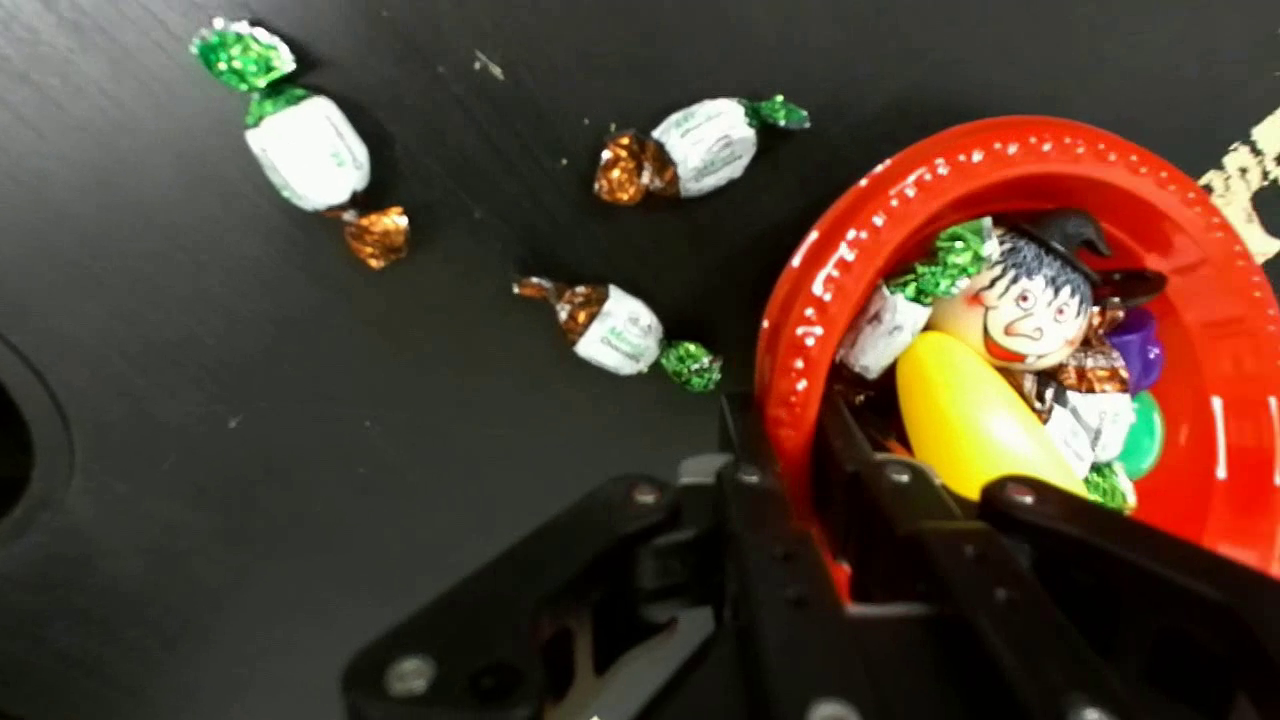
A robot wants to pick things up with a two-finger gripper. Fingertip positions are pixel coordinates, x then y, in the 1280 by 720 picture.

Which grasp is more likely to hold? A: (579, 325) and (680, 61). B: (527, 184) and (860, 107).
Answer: B

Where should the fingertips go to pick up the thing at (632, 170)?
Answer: [[689, 53], [705, 226]]

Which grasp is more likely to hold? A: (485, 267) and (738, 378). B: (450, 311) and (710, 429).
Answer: A

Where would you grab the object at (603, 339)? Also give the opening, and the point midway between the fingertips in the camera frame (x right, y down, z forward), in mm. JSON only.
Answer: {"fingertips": [[583, 387], [662, 264]], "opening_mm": 43, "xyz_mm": [-7, -10, 209]}

